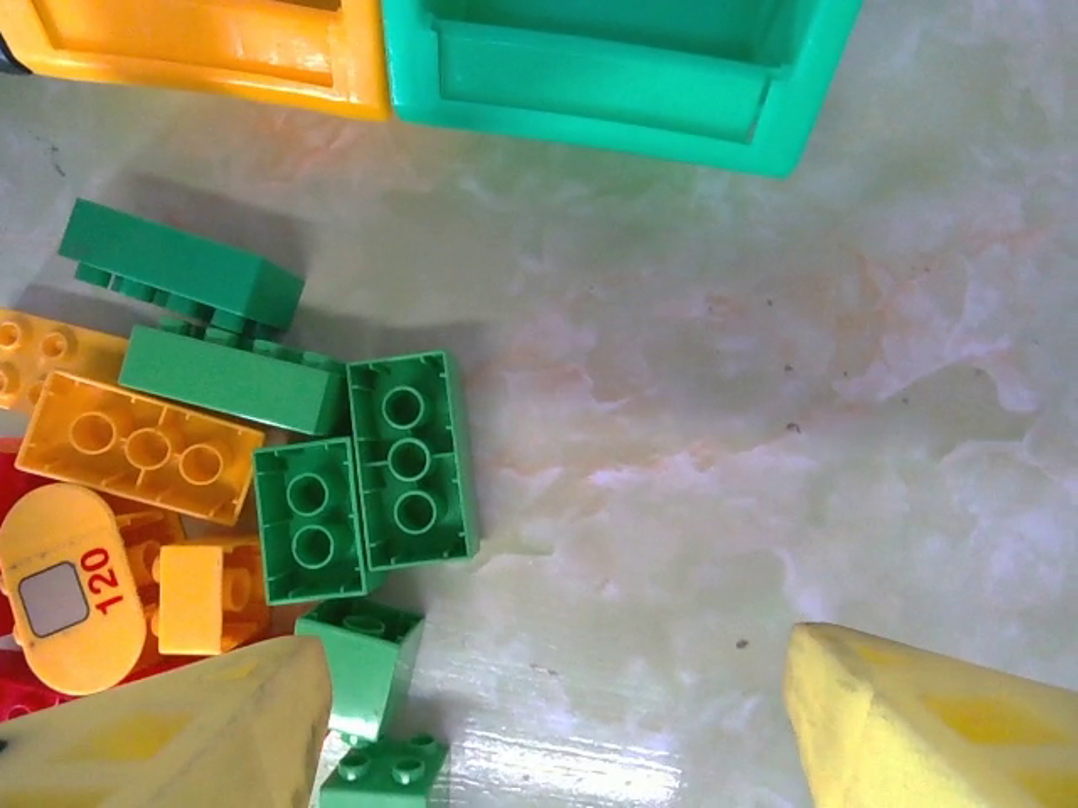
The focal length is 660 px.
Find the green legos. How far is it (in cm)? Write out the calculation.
Pixel: (388, 485)
Endpoints: (394, 357), (425, 563)
Span in the image = √((425 − 394)² + (563 − 357)²) = 208 px
Actual span ≈ 6.4 cm
Depth = focal length × actual span / span in the image = 660 × 6.4 / 208 = 20.3 cm
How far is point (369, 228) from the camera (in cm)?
22.7
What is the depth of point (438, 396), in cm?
20.4
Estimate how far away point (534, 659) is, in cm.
21.4
